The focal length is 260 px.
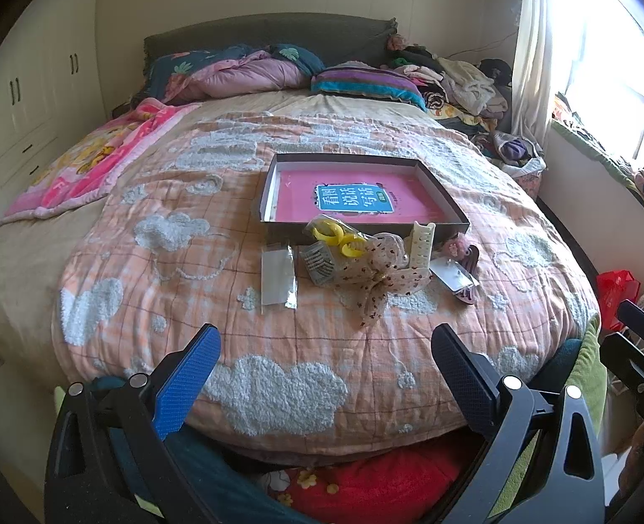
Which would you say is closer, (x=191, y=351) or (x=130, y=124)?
(x=191, y=351)

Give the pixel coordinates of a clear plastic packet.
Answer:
(278, 278)

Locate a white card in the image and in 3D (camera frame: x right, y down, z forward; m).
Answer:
[453, 275], at (0.172, 0.018, 0.309)

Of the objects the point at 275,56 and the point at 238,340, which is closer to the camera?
the point at 238,340

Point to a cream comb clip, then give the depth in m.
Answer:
(421, 248), 0.309 m

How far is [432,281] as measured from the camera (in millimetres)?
322

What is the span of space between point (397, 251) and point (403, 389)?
0.150m

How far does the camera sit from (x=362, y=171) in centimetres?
49.7

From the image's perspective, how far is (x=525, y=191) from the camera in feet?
3.974

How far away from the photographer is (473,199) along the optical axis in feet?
1.507

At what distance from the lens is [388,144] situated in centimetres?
62.5

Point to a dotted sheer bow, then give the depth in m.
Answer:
(381, 275), 0.284 m

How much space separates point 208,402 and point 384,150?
0.641 m

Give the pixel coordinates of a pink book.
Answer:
(354, 199)

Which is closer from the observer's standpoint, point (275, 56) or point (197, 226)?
point (197, 226)

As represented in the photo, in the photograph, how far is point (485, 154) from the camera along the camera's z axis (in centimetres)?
131.0

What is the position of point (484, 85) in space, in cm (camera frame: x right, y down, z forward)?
(119.9, -128.7, 127.9)

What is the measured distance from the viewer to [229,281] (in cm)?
29.6

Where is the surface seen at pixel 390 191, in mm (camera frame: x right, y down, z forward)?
(125, -130, 450)

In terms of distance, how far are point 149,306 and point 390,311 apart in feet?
0.959

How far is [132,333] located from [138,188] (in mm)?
354

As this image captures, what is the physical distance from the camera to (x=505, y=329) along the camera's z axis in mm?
267

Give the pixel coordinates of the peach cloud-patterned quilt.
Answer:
(283, 392)
